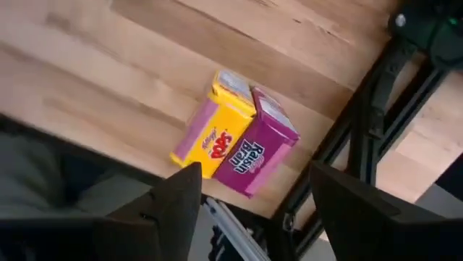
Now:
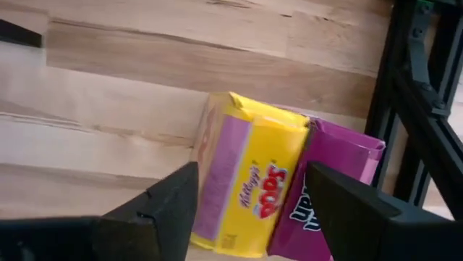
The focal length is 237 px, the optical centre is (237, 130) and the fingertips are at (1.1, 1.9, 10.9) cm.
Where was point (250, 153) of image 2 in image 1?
[214, 121]
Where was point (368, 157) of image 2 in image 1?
[283, 142]
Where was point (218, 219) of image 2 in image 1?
[188, 150]
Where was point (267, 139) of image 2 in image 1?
[226, 117]
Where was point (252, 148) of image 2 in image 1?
[216, 119]
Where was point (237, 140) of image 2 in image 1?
[209, 112]
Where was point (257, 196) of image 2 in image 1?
[212, 145]
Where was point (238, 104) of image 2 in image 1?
[215, 92]
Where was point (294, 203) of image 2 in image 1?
[233, 154]
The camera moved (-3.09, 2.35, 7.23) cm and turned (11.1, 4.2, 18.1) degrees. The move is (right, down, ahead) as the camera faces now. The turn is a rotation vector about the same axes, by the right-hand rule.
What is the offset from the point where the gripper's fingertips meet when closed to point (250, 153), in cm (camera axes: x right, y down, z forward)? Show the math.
Same point in image 1: (214, 121)
Lens distortion: small
Without the rotation = (214, 121) rotated by (-11.1, -4.2, -18.1) degrees = (202, 177)
Shift in x = 202 - 250 = -48 px
Pixels from centre = 202 - 237 = -35 px
Depth = (focal length · move right - pixels from centre · move ahead) / shift = (237 · (-3.09) - (-35) · 7.23) / (-48) = (-732.33 - (-253.05)) / (-48) = -479.28 / (-48) = 10.0 cm
Right of the camera = (x - centre x) · depth / focal length = (250 - 237) · 10.0 / 237 = 0.5 cm
Down from the camera = (y - centre y) · depth / focal length = (153 - 130) · 10.0 / 237 = 1.0 cm
Offset = (right, down, depth) - fingertips = (0.5, 1.0, 10.0) - (1.1, 1.9, 10.9) = (-0.6, -0.9, -0.9) cm
Would closing now pinch that exact spot? maybe
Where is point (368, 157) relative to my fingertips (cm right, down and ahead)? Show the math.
Same point in image 1: (283, 142)
Lens distortion: small
Without the rotation = (283, 142) rotated by (-11.1, -4.2, -18.1) degrees = (275, 175)
Shift in x = 275 - 368 = -93 px
Pixels from centre = 275 - 237 = 38 px
Depth = (focal length · move right - pixels from centre · move ahead) / shift = (237 · (-3.09) - 38 · 7.23) / (-93) = (-732.33 - 274.74) / (-93) = -1007.07 / (-93) = 10.8 cm
Right of the camera = (x - centre x) · depth / focal length = (368 - 237) · 10.8 / 237 = 6.0 cm
Down from the camera = (y - centre y) · depth / focal length = (157 - 130) · 10.8 / 237 = 1.2 cm
Offset = (right, down, depth) - fingertips = (6.0, 1.2, 10.8) - (1.1, 1.9, 10.9) = (4.9, -0.7, -0.1) cm
Would closing now pinch that exact spot? no
